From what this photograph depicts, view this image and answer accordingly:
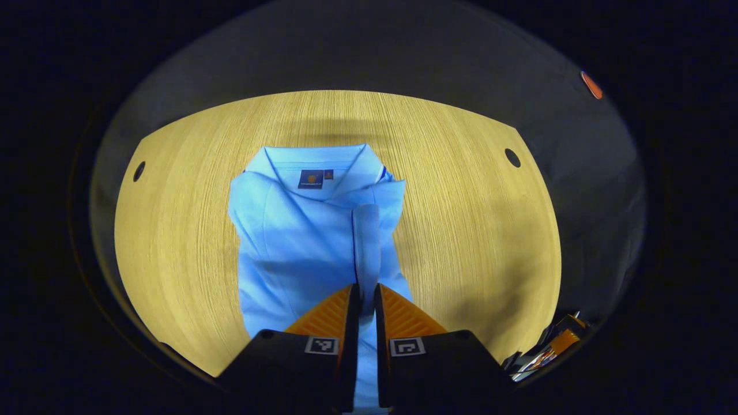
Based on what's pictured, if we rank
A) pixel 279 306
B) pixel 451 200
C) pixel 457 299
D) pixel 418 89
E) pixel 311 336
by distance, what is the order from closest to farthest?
pixel 311 336 < pixel 279 306 < pixel 457 299 < pixel 451 200 < pixel 418 89

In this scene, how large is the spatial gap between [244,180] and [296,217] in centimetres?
8.7

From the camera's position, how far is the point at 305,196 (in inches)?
7.97

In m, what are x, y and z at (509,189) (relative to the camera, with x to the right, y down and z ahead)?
(0.266, -0.045, 0.271)

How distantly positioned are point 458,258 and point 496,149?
284 mm

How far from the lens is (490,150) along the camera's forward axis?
0.30 metres

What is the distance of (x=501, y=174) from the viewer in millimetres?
279

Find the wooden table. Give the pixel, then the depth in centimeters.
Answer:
(472, 231), 22.6 centimeters

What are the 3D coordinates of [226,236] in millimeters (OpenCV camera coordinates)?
(-173, 36, 174)

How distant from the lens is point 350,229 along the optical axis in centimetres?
18.7

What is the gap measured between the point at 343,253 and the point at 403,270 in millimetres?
74

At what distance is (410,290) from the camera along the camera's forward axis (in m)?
0.19

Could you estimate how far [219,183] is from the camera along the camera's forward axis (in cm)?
19.4

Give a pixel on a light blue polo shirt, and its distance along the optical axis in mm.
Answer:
(287, 248), 173 mm

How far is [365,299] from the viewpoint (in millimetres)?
136

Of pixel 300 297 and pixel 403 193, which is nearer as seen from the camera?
pixel 300 297

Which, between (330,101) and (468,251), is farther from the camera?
(330,101)

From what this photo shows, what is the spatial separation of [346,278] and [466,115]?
432mm

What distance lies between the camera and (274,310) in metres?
0.15
